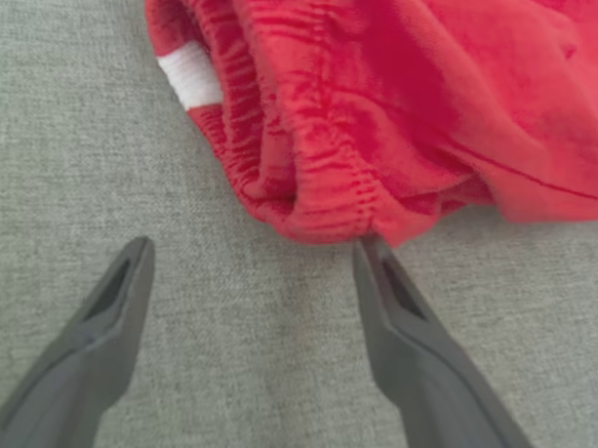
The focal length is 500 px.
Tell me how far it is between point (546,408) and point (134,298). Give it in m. 0.110 m
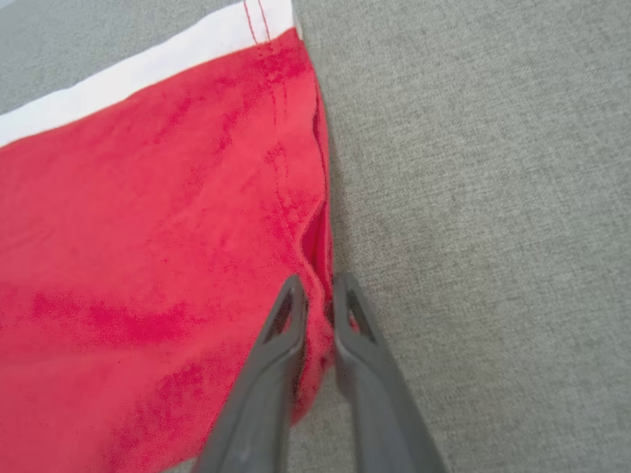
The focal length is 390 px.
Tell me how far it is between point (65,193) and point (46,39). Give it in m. 0.149 m
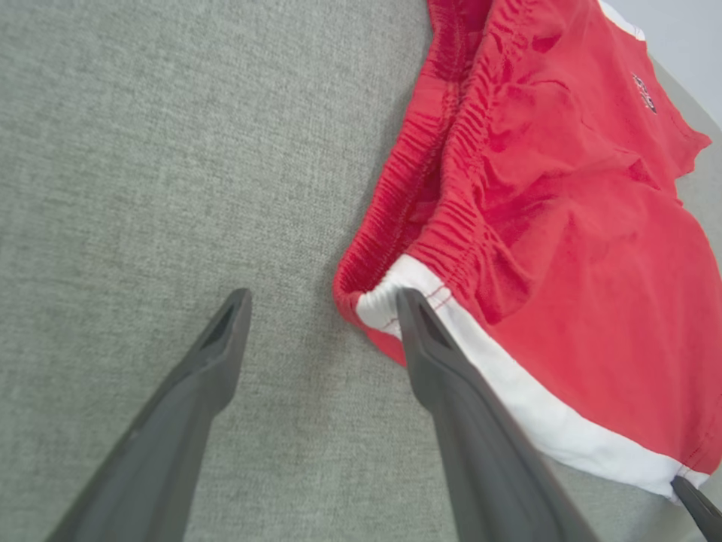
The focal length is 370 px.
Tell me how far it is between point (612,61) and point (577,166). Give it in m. 0.107 m
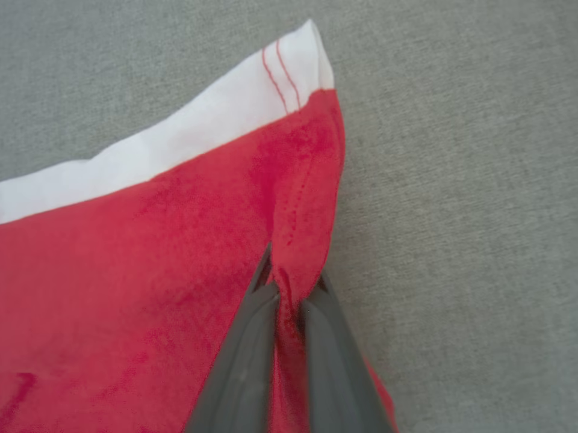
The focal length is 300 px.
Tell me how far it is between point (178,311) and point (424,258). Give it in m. 0.095 m
